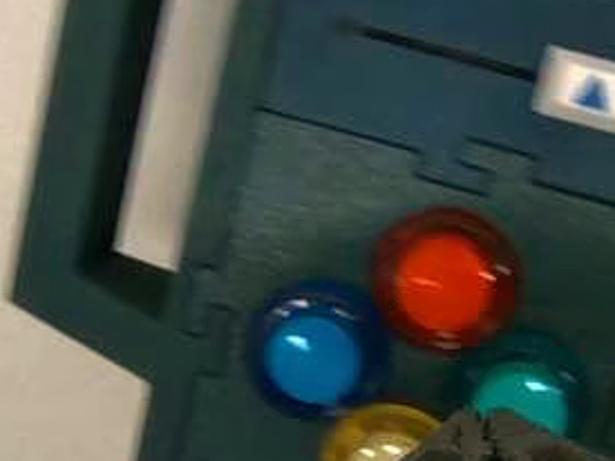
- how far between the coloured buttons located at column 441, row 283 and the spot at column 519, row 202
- 0.9 inches
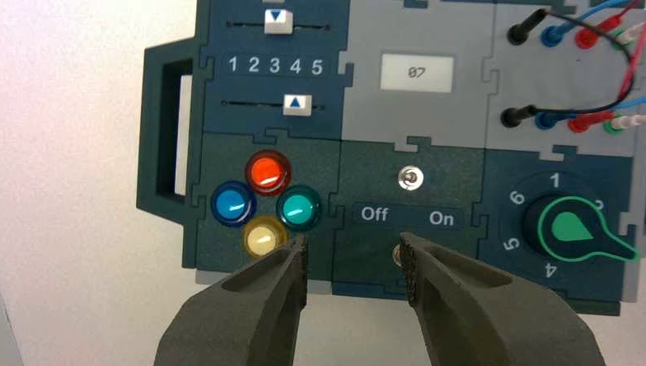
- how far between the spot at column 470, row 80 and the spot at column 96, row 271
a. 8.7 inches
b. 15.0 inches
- b
